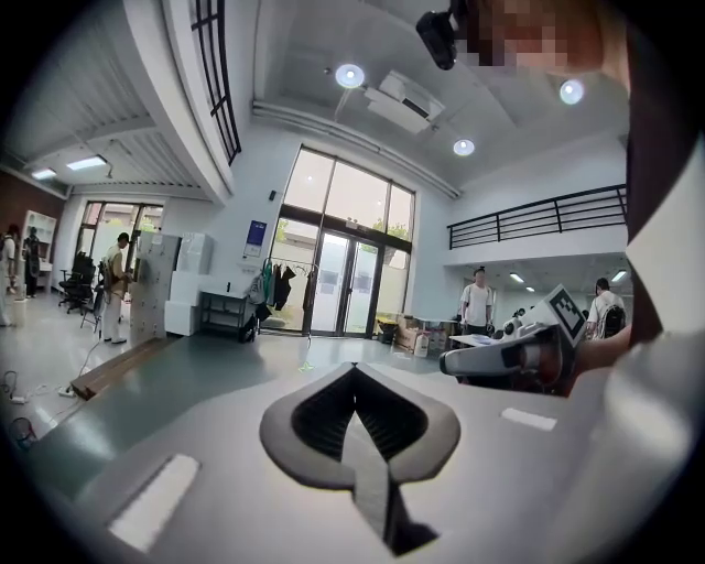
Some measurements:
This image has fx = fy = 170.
Along the camera's viewing axis, the point at <355, 307> is 3.95 m out.
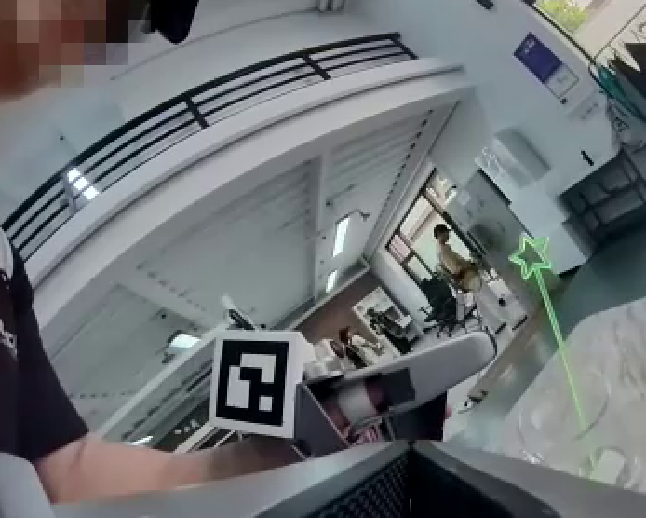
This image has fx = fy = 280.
Along the camera's viewing axis, the point at <479, 64> is 2.55 m out.
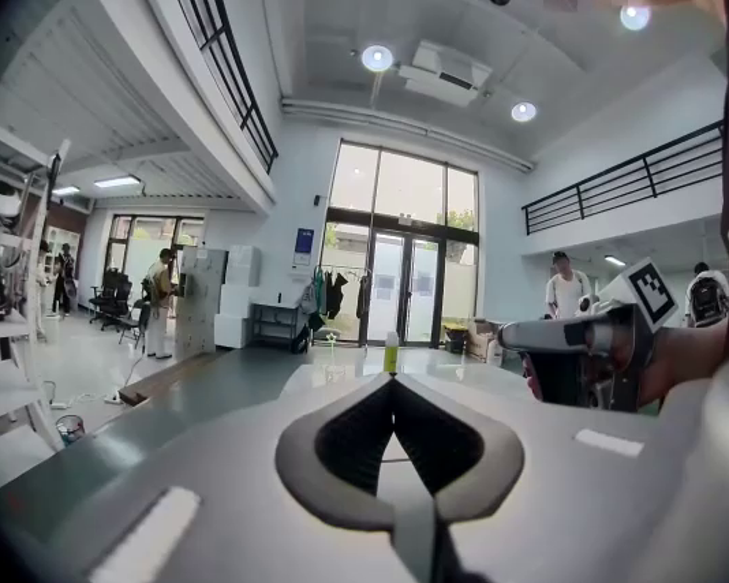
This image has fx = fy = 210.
Along the camera's viewing axis, the point at <406, 231> is 4.15 m out.
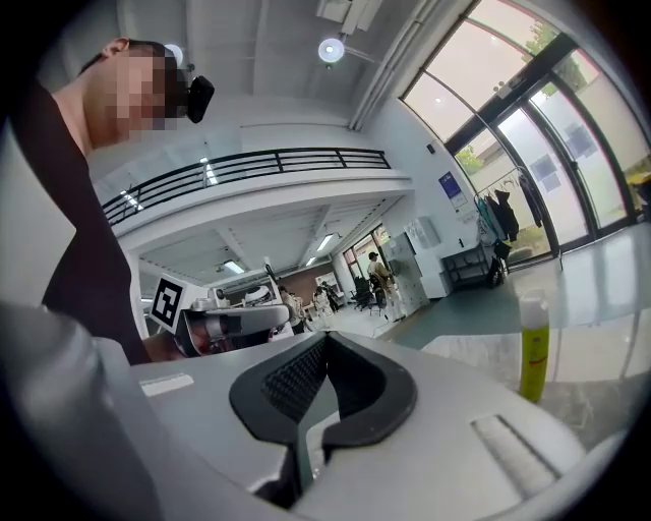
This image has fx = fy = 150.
Along the camera's viewing axis, the point at <239, 251> is 3.21 m out.
